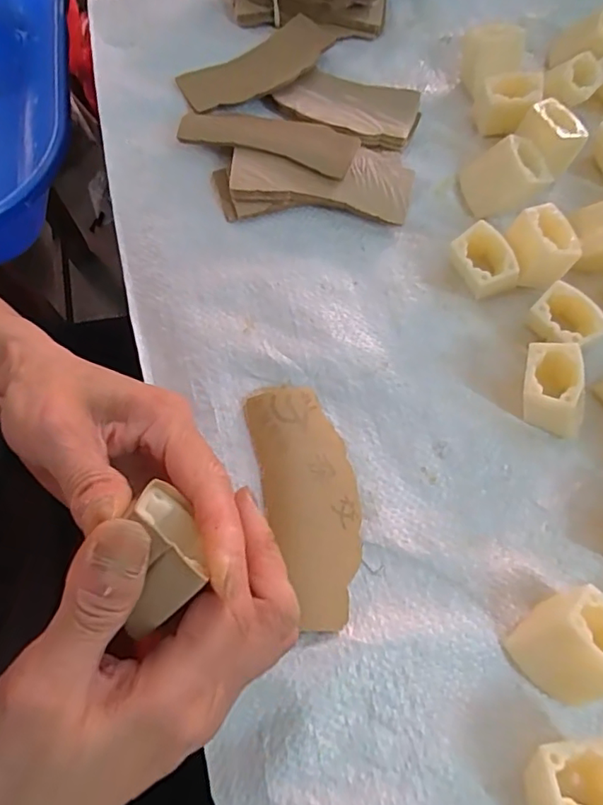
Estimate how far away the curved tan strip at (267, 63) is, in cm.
38.2
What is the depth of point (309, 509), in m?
0.26
